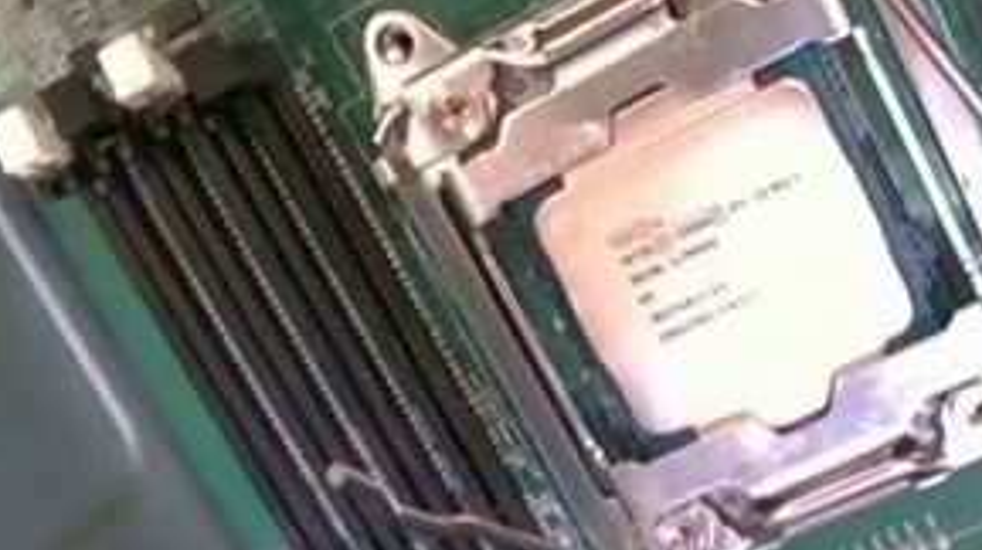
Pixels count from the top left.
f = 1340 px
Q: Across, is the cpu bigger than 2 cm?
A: Yep
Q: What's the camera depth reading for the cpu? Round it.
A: 18 cm
